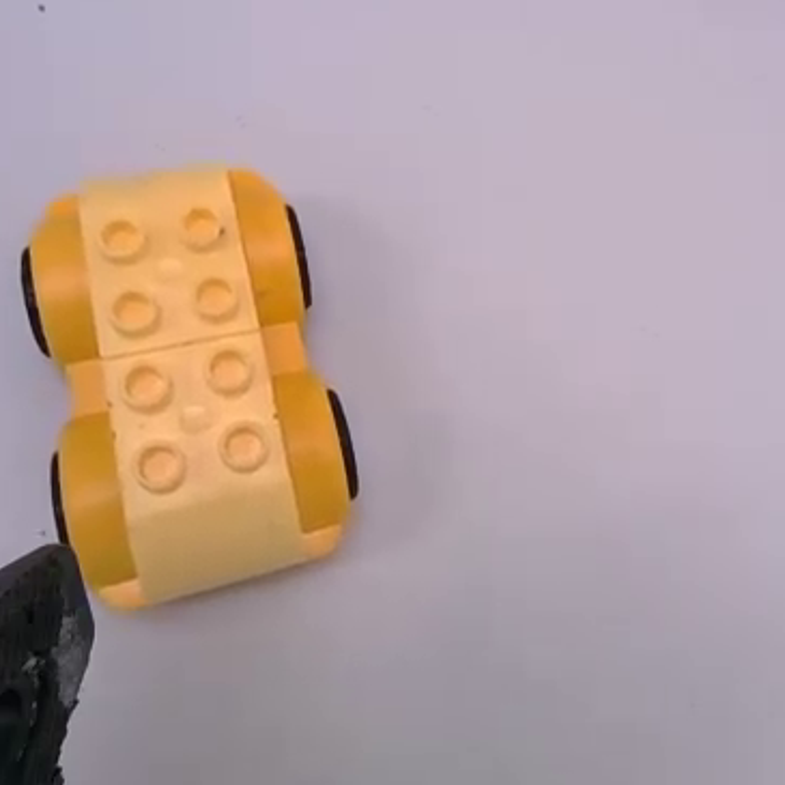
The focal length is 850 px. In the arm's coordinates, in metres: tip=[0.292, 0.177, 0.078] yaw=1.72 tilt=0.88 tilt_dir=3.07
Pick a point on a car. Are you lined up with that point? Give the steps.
Car: pixel (192, 379)
Where the gripper would land if it went straight down: (379, 613)
Offset right in the picture ≈ -0.044 m
Offset up in the picture ≈ 0.042 m
Picture right, in the arm's axes = (cos(yaw), sin(yaw)) = (cos(1.72), sin(1.72)) = (-0.149, 0.989)
Picture up, in the arm's axes = (-sin(yaw), cos(yaw)) = (-0.989, -0.149)
Move = offset right * picture right + offset up * picture up = -0.044 * (-0.149, 0.989) + 0.042 * (-0.989, -0.149) = (-0.035, -0.050) m
Goal = tip + move = (0.292, 0.177) + (-0.035, -0.050) = (0.257, 0.127) m
Distance to move = sqrt((-0.035)^2 + (-0.050)^2) = 0.061 m
Lined up (within 0.02 m)? 0.061 >= 0.02, so no
